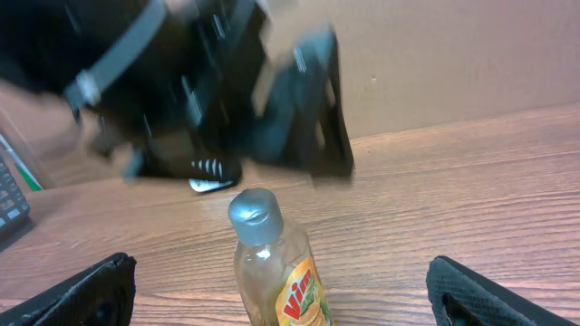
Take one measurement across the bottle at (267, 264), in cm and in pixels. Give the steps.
True size ≈ 5.2 cm
Edges: (236, 274), (310, 251)
Size in the image = √((310 - 236)² + (274 - 251)²) = 77 px
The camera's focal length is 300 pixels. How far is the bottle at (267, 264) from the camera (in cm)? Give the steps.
Distance from the camera = focal length × true size / size in the image = 300 × 5.2 / 77 = 20.3 cm
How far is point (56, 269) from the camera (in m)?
0.468
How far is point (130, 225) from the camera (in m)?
0.536
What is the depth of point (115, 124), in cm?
12.0
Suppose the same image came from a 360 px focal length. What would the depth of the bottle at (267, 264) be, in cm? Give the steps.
Distance from the camera = focal length × true size / size in the image = 360 × 5.2 / 77 = 24.3 cm
